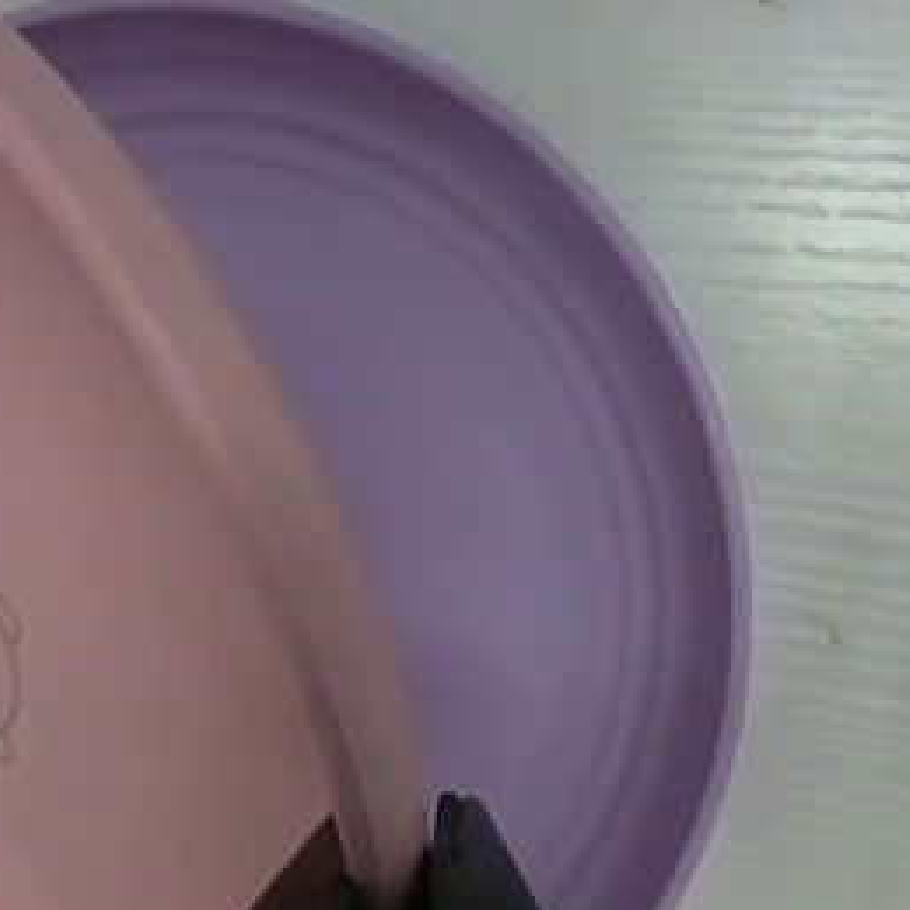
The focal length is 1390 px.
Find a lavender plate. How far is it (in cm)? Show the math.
Position in the image: (540, 400)
Edge pixels: (256, 2), (709, 831)
Span in pixels = √((709 - 256)² + (831 - 2)²) = 945 px
Actual span ≈ 15.9 cm
Distance from the camera = focal length · actual span / span in pixels = 1390 · 15.9 / 945 = 23.4 cm
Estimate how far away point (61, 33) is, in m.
0.235
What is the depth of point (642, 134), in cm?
22.9
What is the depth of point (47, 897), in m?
0.192
